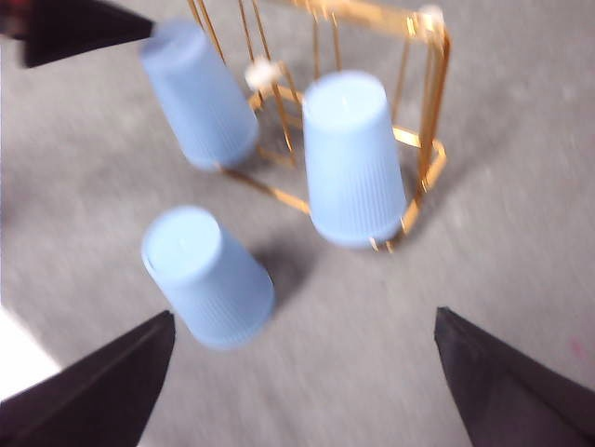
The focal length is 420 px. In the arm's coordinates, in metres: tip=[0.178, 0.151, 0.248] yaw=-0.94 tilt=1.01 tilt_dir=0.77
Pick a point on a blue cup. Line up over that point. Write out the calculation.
Blue cup: at (211, 118)
Where the gripper would land: (368, 444)
Gap right in the image ≈ -0.104 m
Gap up in the image ≈ 0.232 m
Image right, in the arm's axes = (cos(yaw), sin(yaw)) = (cos(-0.94), sin(-0.94)) = (0.590, -0.808)
Image up, in the arm's axes = (-sin(yaw), cos(yaw)) = (0.808, 0.590)
Move = gap right × image right + gap up × image up = -0.104 × (0.590, -0.808) + 0.232 × (0.808, 0.590) = (0.126, 0.221) m
New position = tip + move = (0.178, 0.151) + (0.126, 0.221) = (0.304, 0.372) m
Distance to move = √(0.126² + 0.221²) = 0.254 m
Lined up already (within 0.02 m)? 0.254 ≥ 0.02, so no
